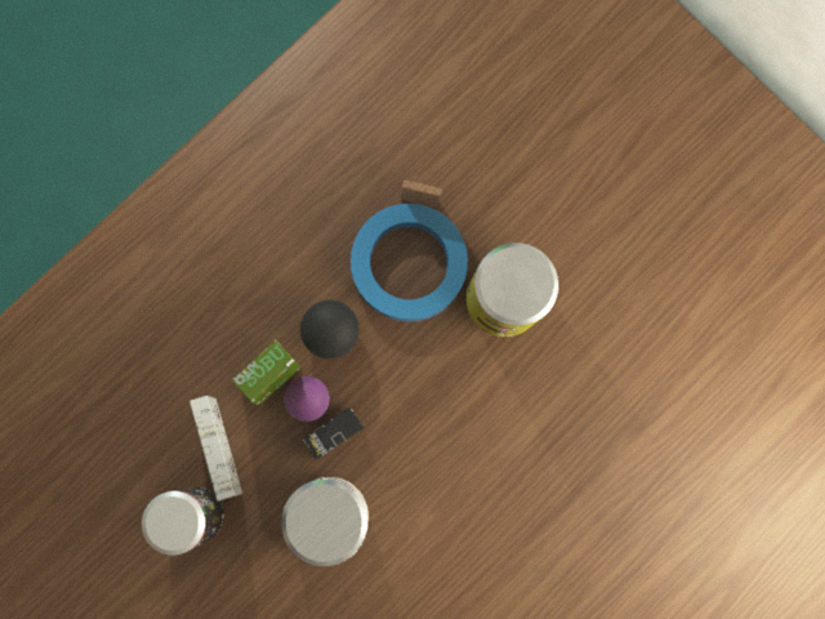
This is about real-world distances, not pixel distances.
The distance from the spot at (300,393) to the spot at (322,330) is 6.3 cm.
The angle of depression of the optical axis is 83°.
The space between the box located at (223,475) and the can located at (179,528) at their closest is 0.4 cm.
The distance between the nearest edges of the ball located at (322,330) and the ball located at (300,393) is 1.9 cm.
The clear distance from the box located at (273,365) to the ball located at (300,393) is 0.7 cm.
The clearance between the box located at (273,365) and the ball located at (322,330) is 1.6 cm.
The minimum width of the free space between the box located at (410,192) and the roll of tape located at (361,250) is 0.5 cm.
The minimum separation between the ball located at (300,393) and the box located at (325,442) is 0.8 cm.
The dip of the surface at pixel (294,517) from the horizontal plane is 1°.
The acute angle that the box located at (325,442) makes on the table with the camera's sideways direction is 34°.
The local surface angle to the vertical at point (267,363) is 90°.
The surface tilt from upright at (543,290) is 90°.
